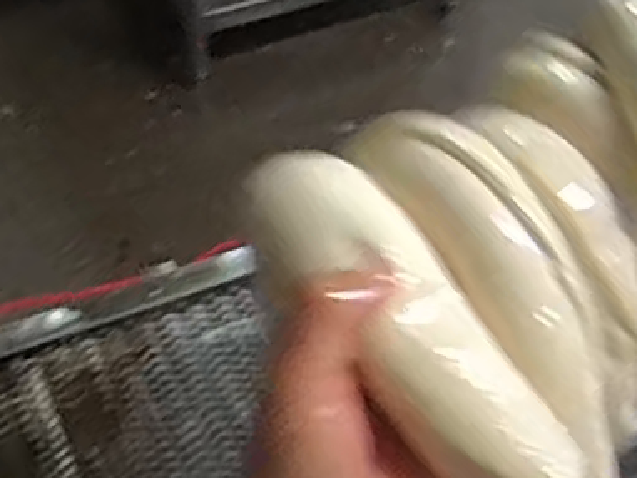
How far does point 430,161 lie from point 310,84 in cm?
176.4

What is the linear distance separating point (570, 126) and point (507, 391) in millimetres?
118

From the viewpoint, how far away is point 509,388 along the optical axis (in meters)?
0.32

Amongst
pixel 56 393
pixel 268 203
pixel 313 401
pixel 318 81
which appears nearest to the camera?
pixel 313 401

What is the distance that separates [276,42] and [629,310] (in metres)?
1.73

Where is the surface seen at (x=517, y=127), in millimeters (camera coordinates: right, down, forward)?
(79, -44, 376)

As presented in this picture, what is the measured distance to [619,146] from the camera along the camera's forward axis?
36.5cm

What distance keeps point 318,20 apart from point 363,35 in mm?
115

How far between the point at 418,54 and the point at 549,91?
180.6 centimetres

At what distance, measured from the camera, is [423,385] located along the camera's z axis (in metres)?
0.31

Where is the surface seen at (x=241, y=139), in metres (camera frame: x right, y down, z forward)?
(-0.166, -0.214, 2.021)

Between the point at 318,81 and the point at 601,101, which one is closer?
the point at 601,101

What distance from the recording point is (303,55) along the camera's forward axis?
81.01 inches

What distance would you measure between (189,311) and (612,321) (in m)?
0.39

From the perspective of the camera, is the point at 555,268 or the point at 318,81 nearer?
the point at 555,268

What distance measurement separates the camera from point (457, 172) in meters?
0.34

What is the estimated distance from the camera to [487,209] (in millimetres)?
331

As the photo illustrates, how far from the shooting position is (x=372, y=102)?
7.027 feet

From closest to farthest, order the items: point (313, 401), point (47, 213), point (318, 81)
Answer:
point (313, 401) → point (47, 213) → point (318, 81)

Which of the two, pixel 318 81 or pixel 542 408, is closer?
pixel 542 408

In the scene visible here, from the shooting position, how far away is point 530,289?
1.080ft

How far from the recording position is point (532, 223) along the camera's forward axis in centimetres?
33.1

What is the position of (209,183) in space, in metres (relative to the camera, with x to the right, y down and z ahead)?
(-0.232, -0.120, 2.001)
